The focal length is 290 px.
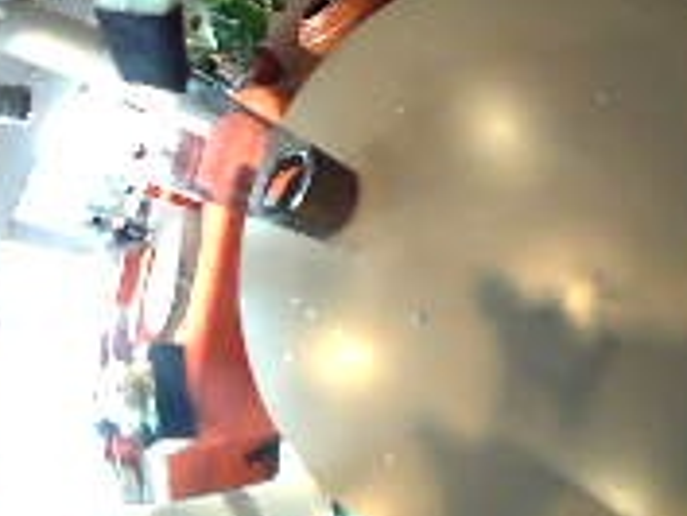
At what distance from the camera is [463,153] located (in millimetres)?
301

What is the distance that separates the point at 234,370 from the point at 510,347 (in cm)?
104.8

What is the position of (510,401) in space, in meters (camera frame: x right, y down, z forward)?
(0.144, 0.125, 0.210)

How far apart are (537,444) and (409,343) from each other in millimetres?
158

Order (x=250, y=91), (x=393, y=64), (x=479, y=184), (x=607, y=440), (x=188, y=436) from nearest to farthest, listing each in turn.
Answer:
1. (x=607, y=440)
2. (x=479, y=184)
3. (x=393, y=64)
4. (x=188, y=436)
5. (x=250, y=91)

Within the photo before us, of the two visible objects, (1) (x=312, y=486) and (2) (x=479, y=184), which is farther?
(1) (x=312, y=486)

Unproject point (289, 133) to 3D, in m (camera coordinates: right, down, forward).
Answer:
(-0.068, -0.151, 0.341)

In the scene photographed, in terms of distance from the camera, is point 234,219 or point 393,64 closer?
point 393,64

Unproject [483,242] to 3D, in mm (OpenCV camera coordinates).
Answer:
(136, -16, 264)

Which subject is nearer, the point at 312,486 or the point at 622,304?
the point at 622,304

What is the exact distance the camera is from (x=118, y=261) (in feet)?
13.711

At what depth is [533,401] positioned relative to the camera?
0.645 feet

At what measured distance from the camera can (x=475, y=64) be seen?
1.036 feet

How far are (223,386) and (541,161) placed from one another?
116.1cm

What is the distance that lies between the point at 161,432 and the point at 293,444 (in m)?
0.776

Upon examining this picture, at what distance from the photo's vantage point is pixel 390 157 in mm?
374

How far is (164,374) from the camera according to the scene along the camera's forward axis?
96.4 centimetres

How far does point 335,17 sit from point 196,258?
179.7 centimetres

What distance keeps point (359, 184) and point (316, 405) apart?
308 mm

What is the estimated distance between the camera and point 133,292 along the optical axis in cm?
316.4

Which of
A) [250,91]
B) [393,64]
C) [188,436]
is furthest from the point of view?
[250,91]

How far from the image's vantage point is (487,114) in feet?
0.954

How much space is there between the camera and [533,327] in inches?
8.42
